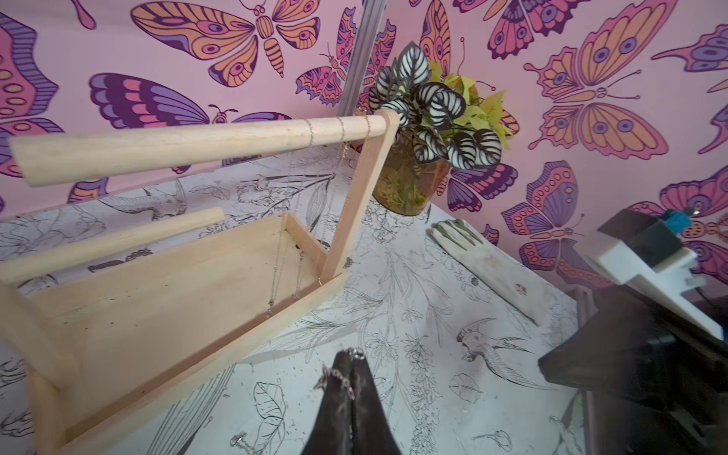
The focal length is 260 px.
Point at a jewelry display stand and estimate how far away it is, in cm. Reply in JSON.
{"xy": [127, 335], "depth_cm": 26.7}
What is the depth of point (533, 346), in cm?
42.7
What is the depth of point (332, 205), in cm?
54.6
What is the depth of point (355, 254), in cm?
45.9
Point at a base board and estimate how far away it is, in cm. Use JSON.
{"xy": [163, 318], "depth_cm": 28.9}
